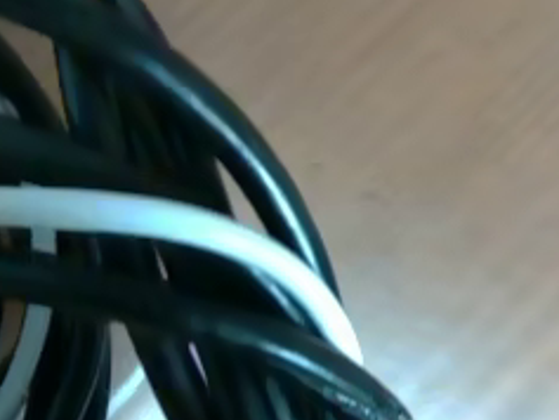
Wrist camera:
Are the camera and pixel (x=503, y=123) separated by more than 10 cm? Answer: Yes
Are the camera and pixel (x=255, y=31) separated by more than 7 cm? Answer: Yes
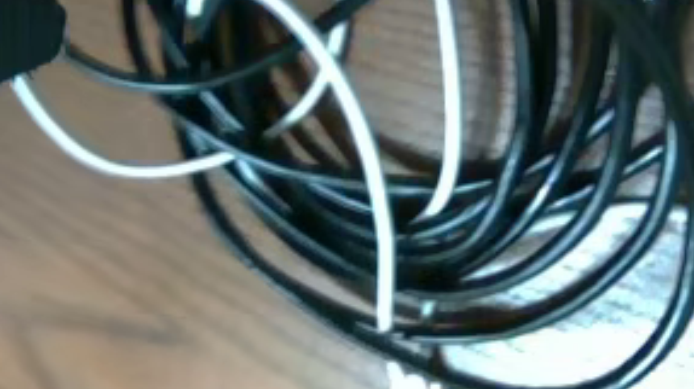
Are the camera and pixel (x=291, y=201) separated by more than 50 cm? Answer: No
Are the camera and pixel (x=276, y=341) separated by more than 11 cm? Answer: Yes
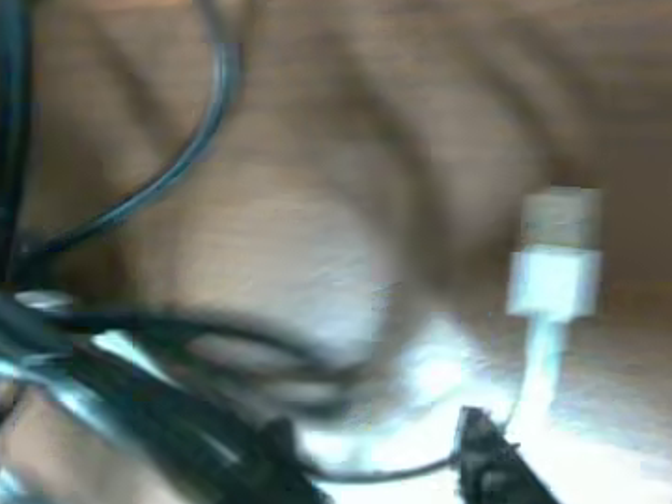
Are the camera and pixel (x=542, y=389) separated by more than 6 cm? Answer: Yes
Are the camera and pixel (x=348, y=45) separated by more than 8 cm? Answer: Yes
